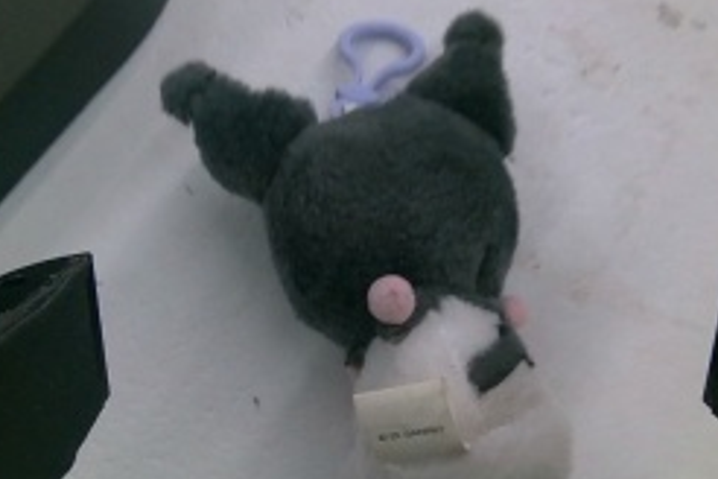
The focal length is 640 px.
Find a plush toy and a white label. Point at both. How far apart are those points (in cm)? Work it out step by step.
Plush toy: at (377, 182), depth ≈ 13.7 cm
White label: at (404, 413), depth ≈ 11.7 cm
Difference across the image ≈ 4.5 cm
Depth difference = 13.7 - 11.7 = 2.0 cm
Straight-line distance = √(difference across the image² + depth difference²) = √(4.5² + 2.0²) = 4.9 cm
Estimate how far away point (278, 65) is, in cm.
20.7
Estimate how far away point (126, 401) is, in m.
0.178
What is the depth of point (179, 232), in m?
0.192
